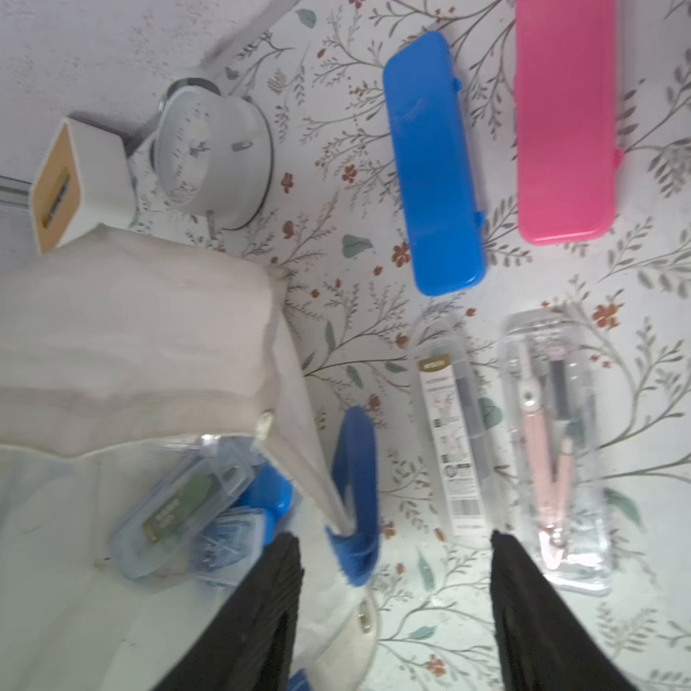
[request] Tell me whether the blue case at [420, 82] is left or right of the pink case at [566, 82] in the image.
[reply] left
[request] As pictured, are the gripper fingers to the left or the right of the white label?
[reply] left
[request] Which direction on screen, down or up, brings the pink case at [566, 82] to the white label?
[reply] down
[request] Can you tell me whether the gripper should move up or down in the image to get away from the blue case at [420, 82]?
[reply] down
